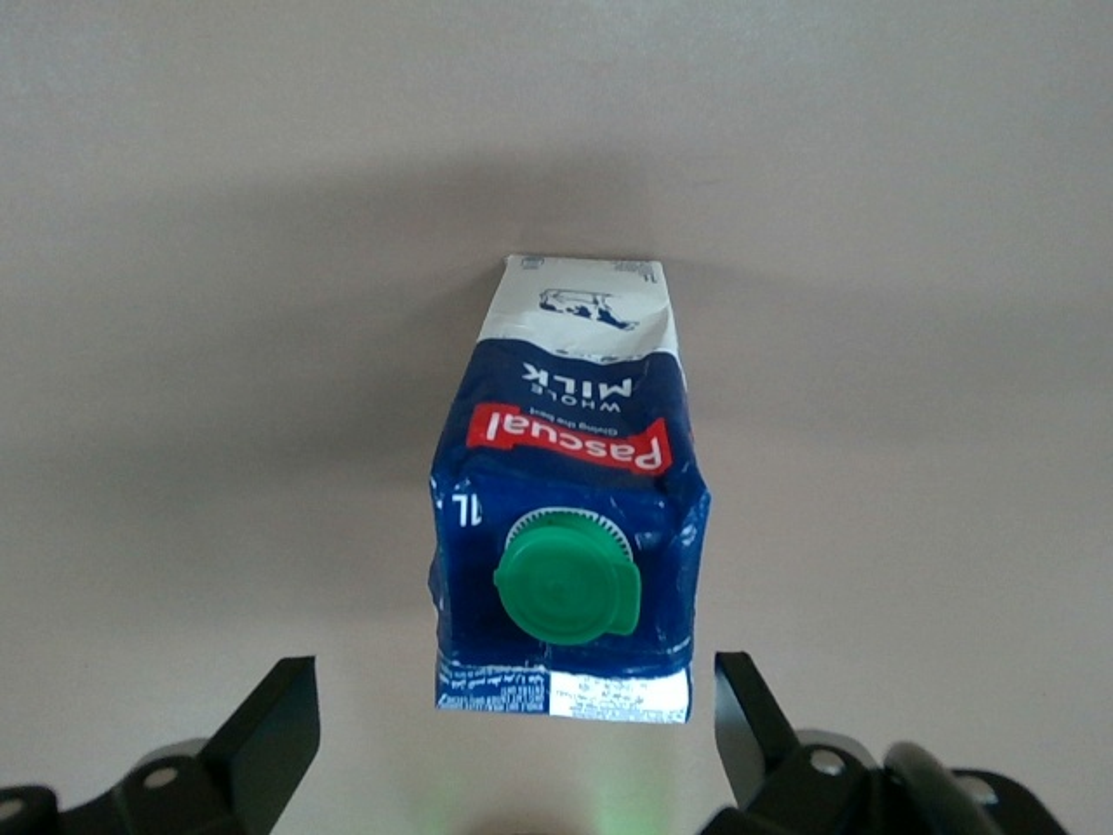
<question>Tell me how wide the blue milk carton is.</question>
<answer>2.7 inches</answer>
<question>Quick check: width of the green cap?</question>
<answer>1.3 inches</answer>
